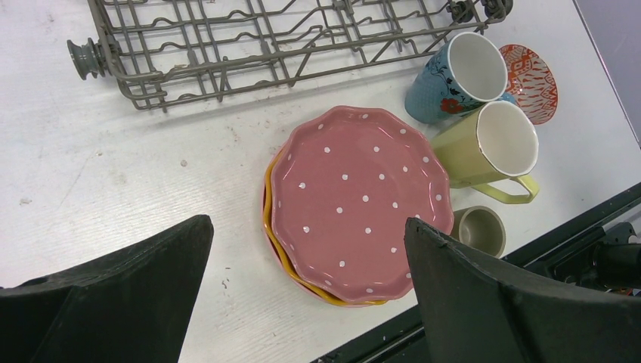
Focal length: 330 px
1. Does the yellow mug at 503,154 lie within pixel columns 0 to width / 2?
no
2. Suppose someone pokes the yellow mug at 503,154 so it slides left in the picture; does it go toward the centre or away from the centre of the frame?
toward the centre
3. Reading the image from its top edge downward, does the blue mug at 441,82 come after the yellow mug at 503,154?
no
